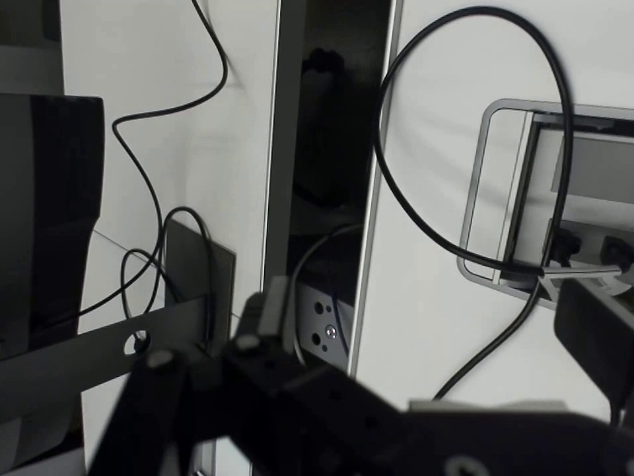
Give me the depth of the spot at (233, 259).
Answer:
71.6 centimetres
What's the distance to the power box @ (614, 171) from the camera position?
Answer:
36.2 centimetres
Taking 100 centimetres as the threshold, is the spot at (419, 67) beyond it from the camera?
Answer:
nope
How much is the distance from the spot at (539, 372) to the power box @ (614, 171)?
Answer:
18.0 centimetres
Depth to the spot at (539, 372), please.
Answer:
41.7 centimetres
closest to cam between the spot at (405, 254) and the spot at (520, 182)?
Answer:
the spot at (520, 182)
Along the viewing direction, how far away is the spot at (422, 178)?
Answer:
47.4 centimetres
